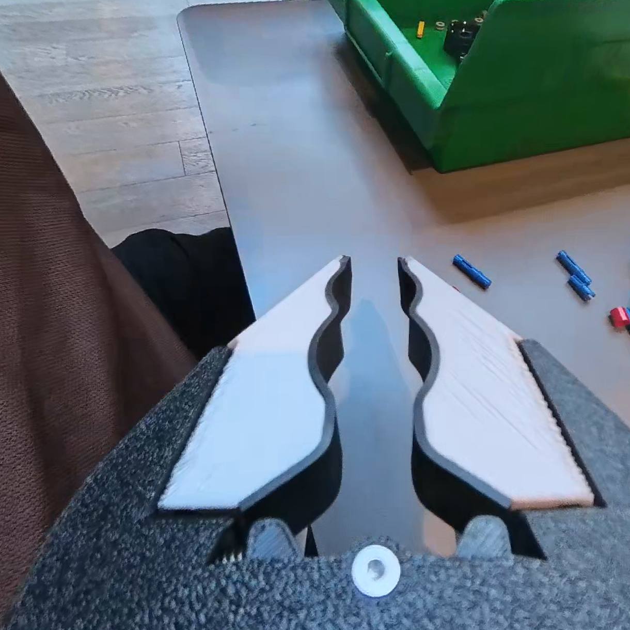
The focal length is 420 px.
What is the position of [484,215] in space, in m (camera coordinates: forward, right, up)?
(0.233, 0.104, 0.060)

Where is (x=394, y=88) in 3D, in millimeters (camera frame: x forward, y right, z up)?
(243, 51, 139)

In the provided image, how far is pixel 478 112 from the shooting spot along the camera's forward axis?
0.692 feet

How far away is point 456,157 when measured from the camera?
0.24 m

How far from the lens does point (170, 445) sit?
0.254 feet

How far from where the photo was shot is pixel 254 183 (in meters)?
0.25

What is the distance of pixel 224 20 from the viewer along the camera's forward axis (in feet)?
1.15

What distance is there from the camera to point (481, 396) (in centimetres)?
7.8

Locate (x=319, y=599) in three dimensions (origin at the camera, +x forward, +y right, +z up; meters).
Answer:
(0.050, 0.001, -0.033)

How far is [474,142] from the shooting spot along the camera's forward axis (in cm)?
23.2

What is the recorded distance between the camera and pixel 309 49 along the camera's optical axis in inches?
12.96

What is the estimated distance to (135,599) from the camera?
0.189ft
